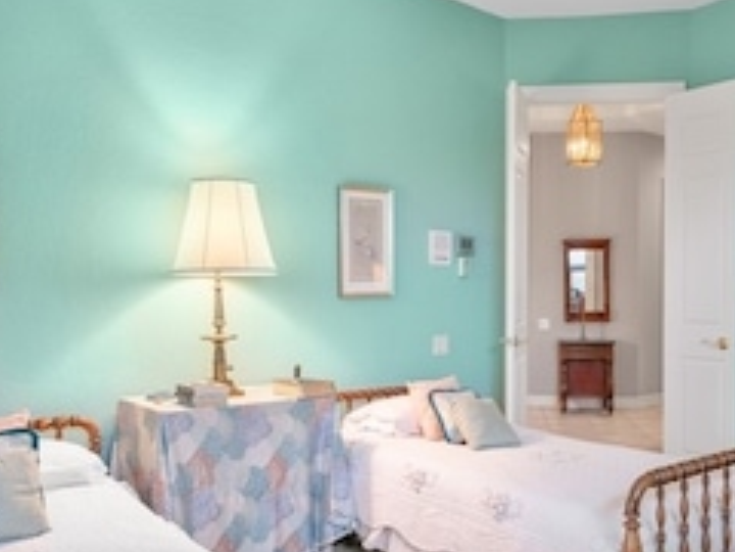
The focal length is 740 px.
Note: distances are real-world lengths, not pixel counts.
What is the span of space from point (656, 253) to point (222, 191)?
6.23 m

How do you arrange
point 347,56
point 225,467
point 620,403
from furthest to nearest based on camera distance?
point 620,403 > point 347,56 > point 225,467

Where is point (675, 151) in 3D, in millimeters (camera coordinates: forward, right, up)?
(4854, 2099, 821)

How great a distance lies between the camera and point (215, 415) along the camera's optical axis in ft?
10.9

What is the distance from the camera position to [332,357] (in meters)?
4.30

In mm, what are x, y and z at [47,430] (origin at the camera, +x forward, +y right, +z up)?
(3365, -1354, -685)

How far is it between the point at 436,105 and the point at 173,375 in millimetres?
2377

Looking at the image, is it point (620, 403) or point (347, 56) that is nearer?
point (347, 56)

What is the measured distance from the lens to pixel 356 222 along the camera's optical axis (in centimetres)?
442

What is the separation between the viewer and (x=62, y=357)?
11.4ft

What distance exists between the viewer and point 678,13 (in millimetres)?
5025

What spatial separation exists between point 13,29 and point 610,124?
6.55m

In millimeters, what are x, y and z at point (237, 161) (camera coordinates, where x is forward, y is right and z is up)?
(4027, -641, 584)

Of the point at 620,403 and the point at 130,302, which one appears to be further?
the point at 620,403

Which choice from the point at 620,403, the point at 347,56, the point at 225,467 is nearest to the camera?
the point at 225,467

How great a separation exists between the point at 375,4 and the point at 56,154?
2.10m

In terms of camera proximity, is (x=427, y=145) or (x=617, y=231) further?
(x=617, y=231)

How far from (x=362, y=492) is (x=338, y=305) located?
3.69ft

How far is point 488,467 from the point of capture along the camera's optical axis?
10.5 ft

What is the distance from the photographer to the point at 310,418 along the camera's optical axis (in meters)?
3.62

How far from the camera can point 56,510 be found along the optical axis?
266 cm

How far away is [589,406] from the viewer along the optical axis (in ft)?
26.6

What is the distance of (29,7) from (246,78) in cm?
103
